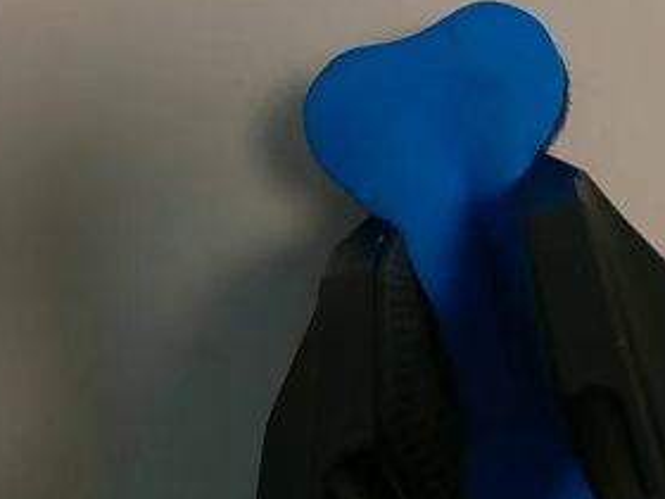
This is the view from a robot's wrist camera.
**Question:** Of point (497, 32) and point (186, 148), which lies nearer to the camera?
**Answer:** Point (497, 32), I think.

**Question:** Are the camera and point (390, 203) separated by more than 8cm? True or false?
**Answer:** True.

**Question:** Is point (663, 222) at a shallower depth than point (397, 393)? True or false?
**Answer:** False.

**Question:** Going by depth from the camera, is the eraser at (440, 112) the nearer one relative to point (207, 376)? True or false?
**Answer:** True.

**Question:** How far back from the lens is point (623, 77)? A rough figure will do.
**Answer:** It's 15cm away.

